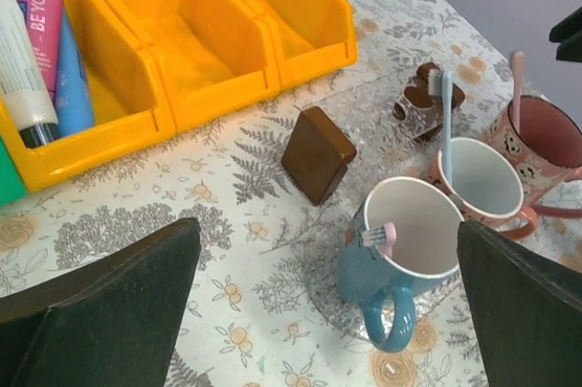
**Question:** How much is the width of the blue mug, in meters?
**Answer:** 0.071 meters

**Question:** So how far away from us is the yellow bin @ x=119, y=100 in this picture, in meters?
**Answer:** 0.421 meters

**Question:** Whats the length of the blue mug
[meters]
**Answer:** 0.109 meters

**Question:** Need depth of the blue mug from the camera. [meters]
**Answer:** 0.313 meters

